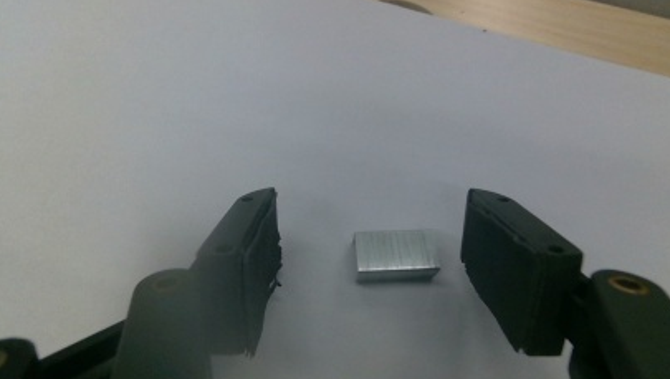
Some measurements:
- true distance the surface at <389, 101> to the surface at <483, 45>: 6.4 centimetres
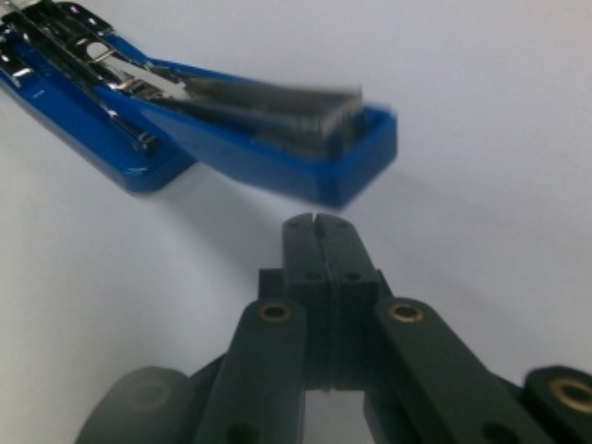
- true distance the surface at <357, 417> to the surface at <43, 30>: 19.3 centimetres
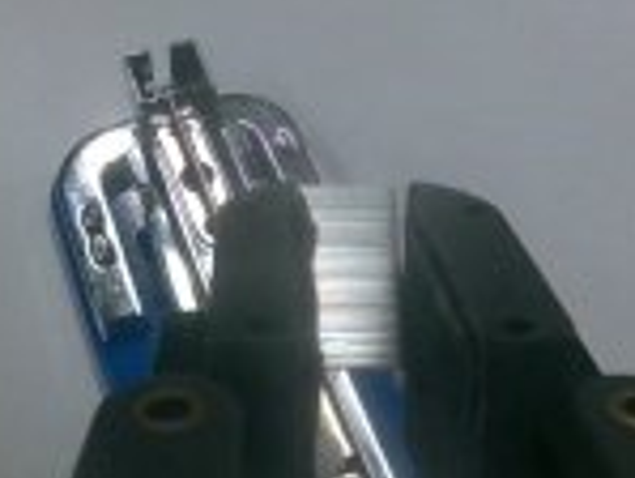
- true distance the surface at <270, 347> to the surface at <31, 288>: 13.1 centimetres
